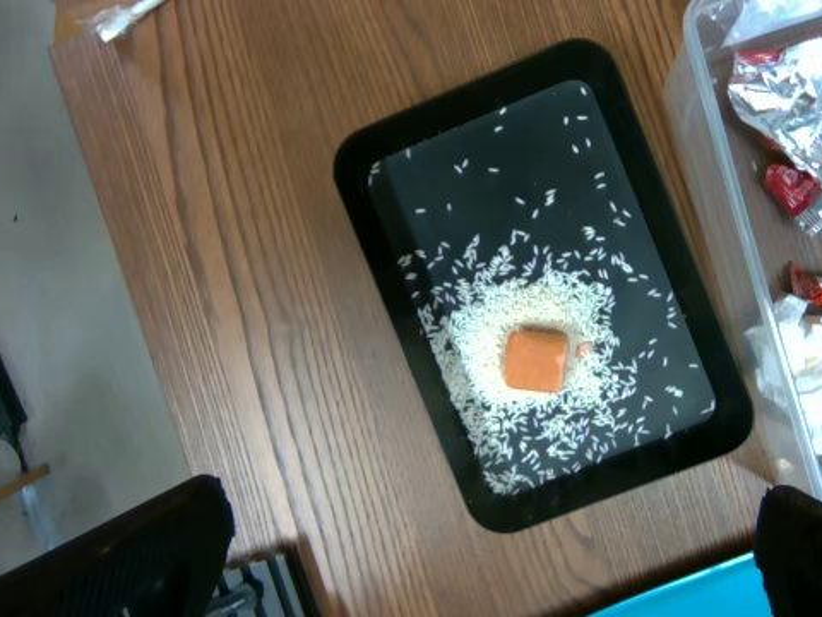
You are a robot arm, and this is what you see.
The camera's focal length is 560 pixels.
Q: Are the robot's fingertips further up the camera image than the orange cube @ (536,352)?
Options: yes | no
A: no
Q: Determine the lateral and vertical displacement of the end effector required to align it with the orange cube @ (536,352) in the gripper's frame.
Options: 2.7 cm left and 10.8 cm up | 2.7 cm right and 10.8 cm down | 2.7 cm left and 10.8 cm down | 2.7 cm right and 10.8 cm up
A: 2.7 cm right and 10.8 cm down
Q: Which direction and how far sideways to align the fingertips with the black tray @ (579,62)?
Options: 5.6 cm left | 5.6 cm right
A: 5.6 cm right
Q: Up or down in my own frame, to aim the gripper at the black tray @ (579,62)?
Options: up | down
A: up
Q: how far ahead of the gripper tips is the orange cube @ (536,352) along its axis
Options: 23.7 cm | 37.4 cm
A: 23.7 cm
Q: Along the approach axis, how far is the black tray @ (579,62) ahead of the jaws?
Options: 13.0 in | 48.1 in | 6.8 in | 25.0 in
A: 13.0 in
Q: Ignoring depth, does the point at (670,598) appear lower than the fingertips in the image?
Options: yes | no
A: yes
